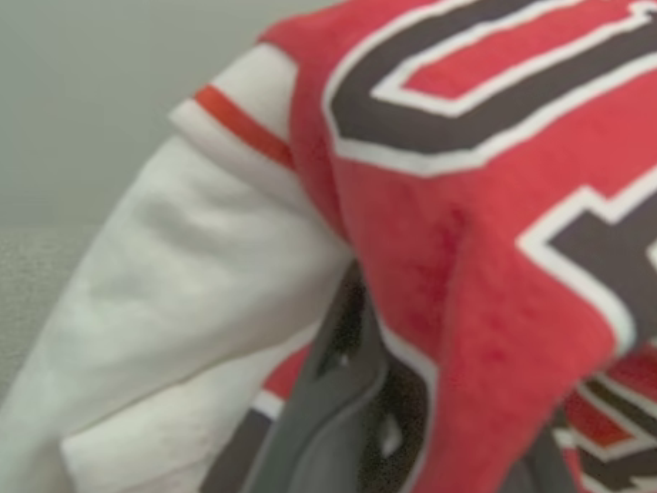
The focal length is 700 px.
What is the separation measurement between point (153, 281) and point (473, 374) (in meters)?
0.052

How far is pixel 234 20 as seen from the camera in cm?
62.7

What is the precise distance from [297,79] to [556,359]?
0.047 m

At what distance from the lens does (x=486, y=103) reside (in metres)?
0.074

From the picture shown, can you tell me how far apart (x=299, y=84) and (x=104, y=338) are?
0.046 meters

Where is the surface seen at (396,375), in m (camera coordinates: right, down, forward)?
(0.007, 0.014, 0.076)

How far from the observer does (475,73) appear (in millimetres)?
76

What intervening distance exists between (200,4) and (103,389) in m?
0.554

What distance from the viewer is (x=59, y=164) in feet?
2.057

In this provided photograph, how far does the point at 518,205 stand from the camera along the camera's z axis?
0.067m

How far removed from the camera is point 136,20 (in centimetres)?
58.4

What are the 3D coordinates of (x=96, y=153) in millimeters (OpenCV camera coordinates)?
(-201, -82, 636)

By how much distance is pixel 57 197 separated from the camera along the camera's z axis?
2.111ft

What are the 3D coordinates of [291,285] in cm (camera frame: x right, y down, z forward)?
(-0.5, 0.5, 9.8)

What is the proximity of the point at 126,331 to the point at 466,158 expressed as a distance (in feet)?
0.184

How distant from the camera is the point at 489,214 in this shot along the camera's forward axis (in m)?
0.066

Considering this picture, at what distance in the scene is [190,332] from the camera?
10.0 cm

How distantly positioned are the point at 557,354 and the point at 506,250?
11 millimetres
